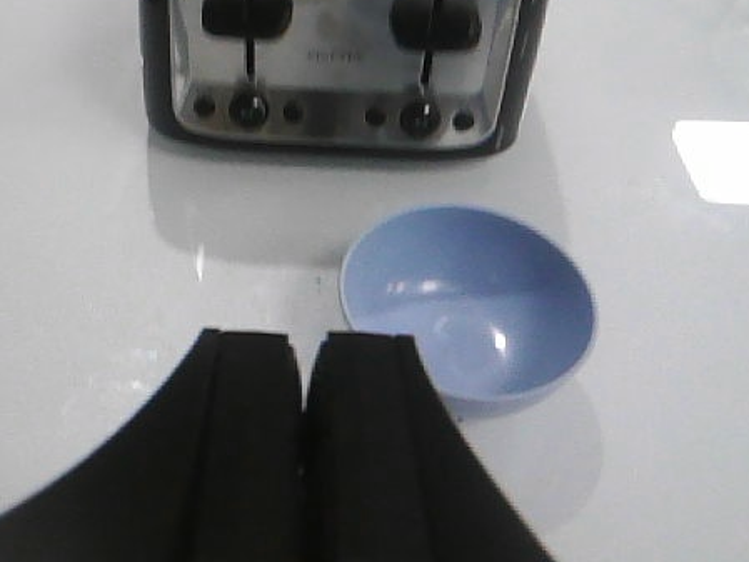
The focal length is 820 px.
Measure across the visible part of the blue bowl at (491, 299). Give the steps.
True size ≈ 12.9 cm
Edges: (374, 228), (569, 371)
Size in the image = sqrt((569 - 374)^2 + (371 - 228)^2) = 242 px
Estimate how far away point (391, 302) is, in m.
0.481
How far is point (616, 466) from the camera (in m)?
0.427
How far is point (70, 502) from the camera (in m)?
0.075
